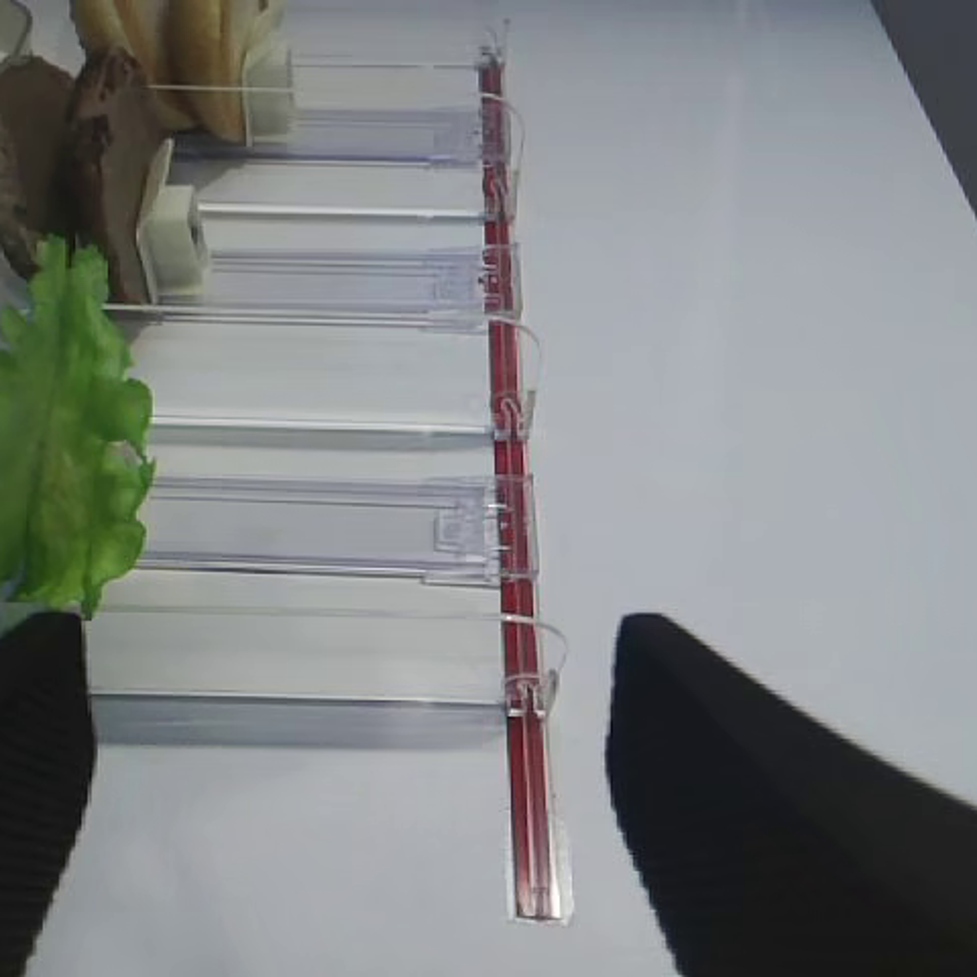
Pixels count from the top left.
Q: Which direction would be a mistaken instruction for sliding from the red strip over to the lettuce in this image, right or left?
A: right
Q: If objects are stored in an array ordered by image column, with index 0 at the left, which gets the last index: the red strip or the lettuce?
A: the red strip
